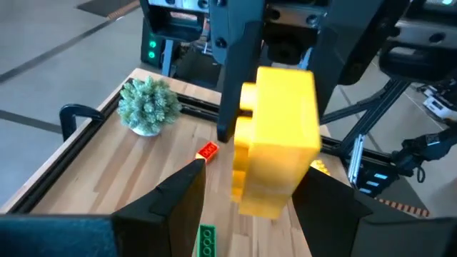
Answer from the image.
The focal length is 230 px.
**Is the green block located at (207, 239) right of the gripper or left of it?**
left

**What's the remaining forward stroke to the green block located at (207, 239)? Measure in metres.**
roughly 0.240m

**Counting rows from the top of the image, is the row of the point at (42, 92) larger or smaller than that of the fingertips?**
smaller

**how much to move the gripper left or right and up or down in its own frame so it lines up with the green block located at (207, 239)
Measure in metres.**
left 0.054m, down 0.284m

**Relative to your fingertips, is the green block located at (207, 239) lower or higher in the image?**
lower

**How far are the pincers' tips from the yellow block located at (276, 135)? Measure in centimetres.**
roughly 4.5cm

